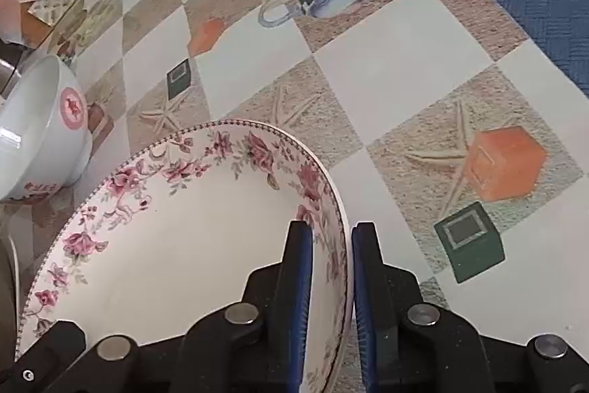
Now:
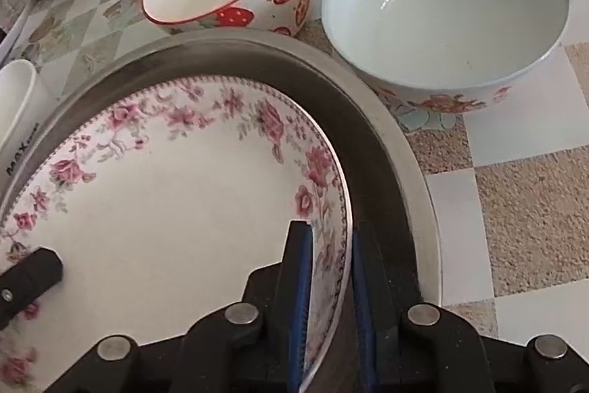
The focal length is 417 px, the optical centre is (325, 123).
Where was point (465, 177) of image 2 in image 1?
hidden
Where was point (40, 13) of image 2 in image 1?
out of view
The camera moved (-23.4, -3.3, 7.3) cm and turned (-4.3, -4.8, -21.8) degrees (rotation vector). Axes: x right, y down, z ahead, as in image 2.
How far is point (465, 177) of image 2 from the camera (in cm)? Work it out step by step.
In image 1: hidden, so can't triangulate
Depth by eye ≈ 18.6 cm
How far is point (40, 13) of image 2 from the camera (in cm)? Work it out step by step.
In image 1: out of view, so can't triangulate
Depth by eye ≈ 47.3 cm
